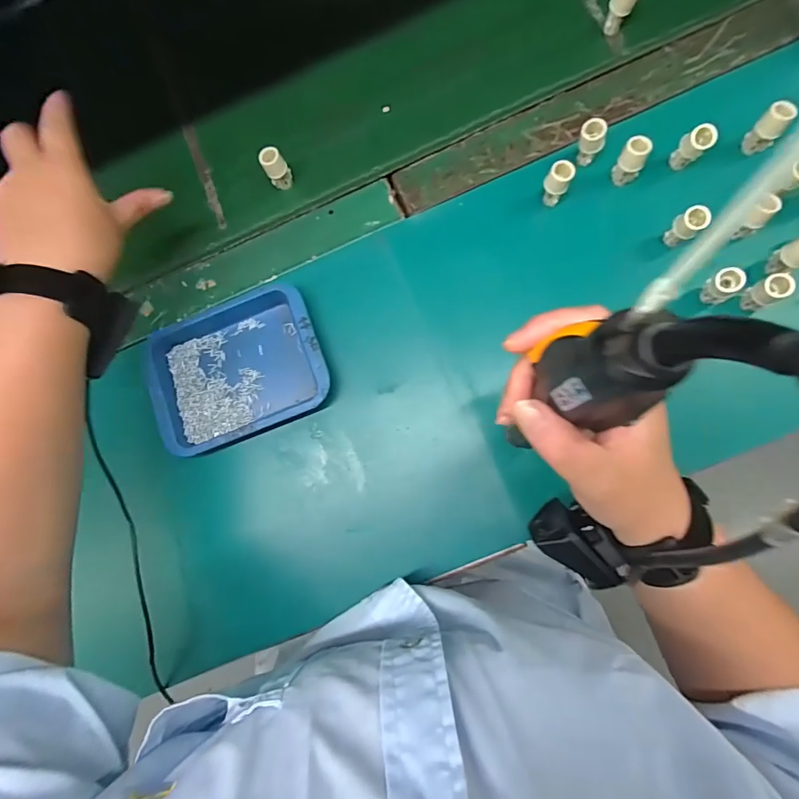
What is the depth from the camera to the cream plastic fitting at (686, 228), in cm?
37.0
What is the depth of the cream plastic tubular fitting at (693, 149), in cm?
38.3
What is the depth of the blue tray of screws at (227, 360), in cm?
41.1
